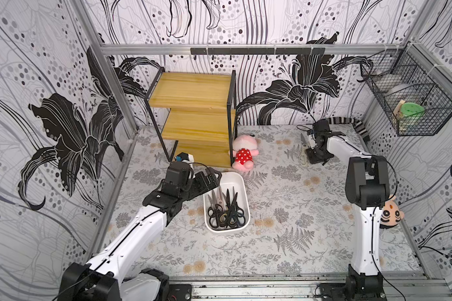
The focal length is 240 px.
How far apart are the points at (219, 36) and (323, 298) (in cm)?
97.3
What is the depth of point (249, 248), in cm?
85.4
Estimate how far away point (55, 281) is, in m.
0.754
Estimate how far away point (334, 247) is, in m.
0.852
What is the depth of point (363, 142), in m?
1.192
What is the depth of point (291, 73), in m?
1.058
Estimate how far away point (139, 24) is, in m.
0.879
